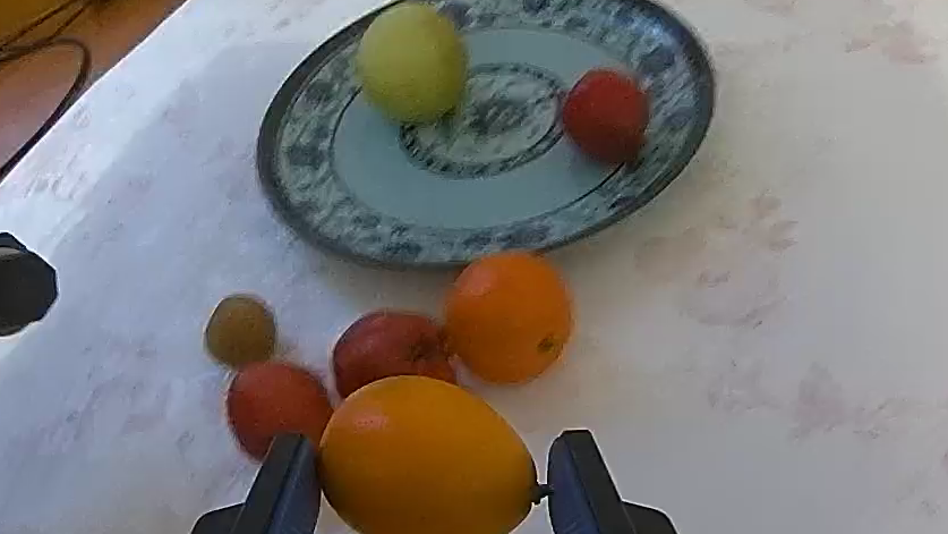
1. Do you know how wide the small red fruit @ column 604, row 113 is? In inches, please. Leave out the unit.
1.2
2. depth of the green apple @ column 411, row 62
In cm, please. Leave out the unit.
24.9
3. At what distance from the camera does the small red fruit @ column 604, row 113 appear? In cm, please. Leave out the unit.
21.8
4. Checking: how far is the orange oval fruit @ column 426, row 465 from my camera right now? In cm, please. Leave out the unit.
10.9
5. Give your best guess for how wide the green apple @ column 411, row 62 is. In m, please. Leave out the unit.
0.044
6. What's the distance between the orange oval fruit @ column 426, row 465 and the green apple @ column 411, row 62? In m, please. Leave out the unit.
0.176
